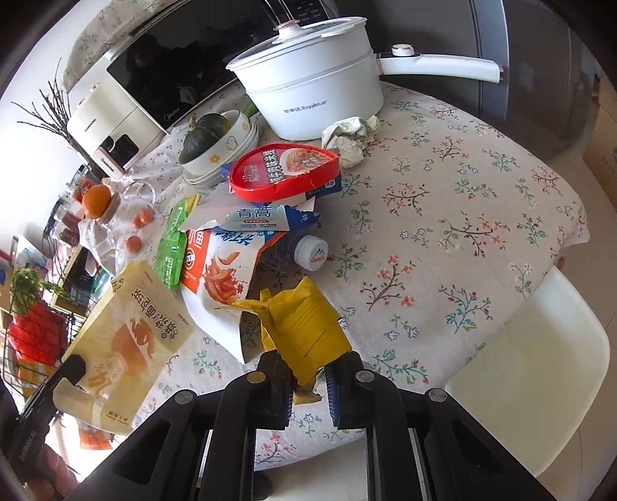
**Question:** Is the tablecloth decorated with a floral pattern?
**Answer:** Yes, it is.

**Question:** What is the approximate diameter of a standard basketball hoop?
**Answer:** A standard basketball hoop is approximately 46 centimetres (18 inches) in diameter.

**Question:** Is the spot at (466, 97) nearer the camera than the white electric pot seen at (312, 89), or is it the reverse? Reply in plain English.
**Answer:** That would be the white electric pot seen at (312, 89).

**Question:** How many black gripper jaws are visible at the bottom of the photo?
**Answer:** Two jaws.

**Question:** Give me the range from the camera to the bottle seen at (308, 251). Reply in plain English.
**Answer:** I'd estimate 20.9 cm.

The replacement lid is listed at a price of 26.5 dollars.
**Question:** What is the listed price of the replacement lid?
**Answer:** The listed price of the replacement lid is 26.5 dollars.

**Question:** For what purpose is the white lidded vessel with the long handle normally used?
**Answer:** It is normally used for cooking food.

